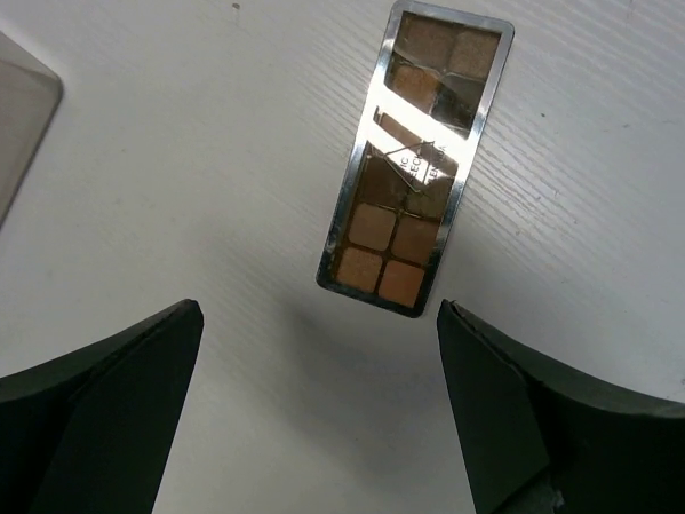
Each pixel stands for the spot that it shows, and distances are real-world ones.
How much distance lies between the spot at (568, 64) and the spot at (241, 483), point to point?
About 259 mm

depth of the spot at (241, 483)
About 244 mm

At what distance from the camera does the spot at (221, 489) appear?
About 247 mm

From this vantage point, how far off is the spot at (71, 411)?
About 77 mm

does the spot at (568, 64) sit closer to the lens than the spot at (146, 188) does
Yes

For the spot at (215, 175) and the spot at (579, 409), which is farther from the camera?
The spot at (215, 175)

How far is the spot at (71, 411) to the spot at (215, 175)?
About 162 mm

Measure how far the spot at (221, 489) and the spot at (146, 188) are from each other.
About 170 mm

